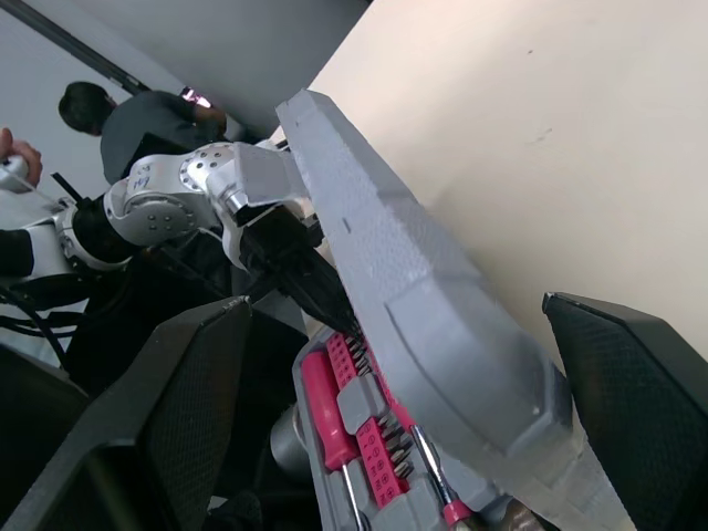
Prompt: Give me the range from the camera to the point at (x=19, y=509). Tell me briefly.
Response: Close to 53mm.

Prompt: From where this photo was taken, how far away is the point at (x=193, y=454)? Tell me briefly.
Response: Somewhere near 69mm.

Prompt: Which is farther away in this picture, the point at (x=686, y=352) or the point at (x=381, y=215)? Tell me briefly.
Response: It's the point at (x=381, y=215).

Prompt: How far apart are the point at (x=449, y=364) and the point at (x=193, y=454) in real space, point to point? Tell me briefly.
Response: 45mm or so.

